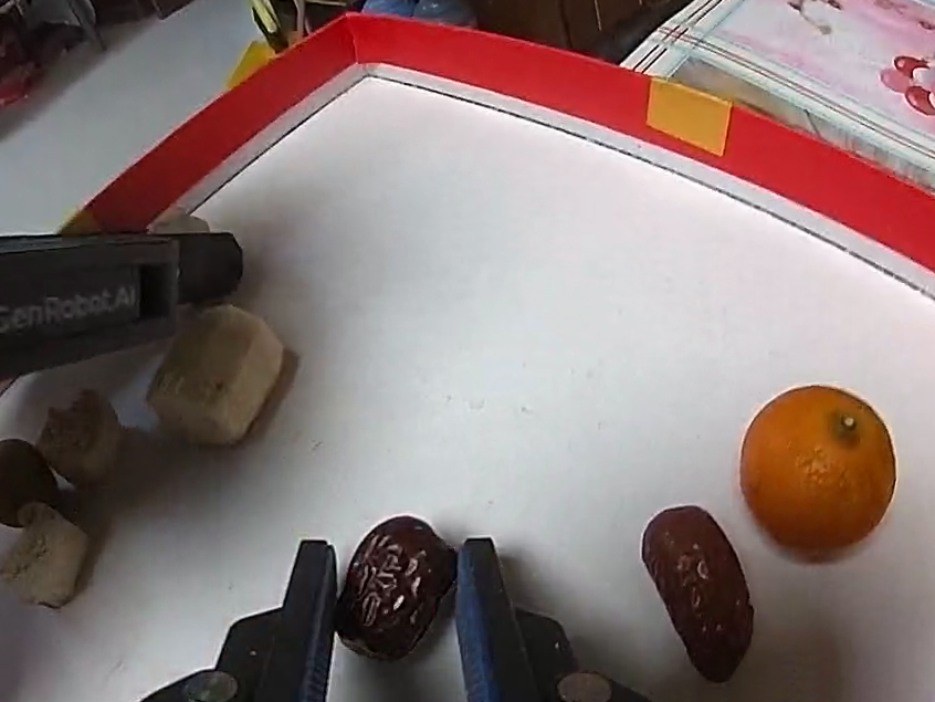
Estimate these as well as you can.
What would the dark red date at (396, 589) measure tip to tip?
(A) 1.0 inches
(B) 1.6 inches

(A)

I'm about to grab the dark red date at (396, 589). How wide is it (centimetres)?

1.9 centimetres

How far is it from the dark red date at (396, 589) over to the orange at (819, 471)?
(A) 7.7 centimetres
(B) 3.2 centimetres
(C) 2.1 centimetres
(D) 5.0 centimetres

(A)

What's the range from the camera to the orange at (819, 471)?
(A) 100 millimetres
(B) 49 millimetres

(A)

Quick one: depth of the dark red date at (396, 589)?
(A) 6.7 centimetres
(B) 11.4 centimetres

(B)

